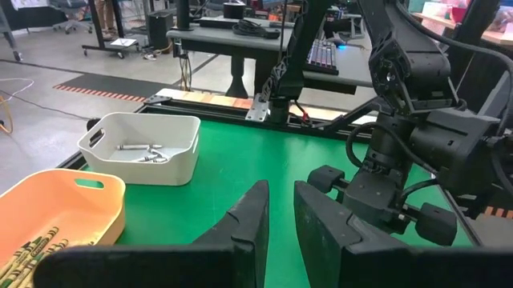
The fingertips would come level with the yellow crayon at pixel x=18, y=252 after a forward move of 18 centimeters.
The TCP, moving up or down in the tool frame to center on the yellow crayon at pixel x=18, y=252, needs to go 20 centimeters down.
The side of the gripper that the yellow crayon at pixel x=18, y=252 is on is the left.
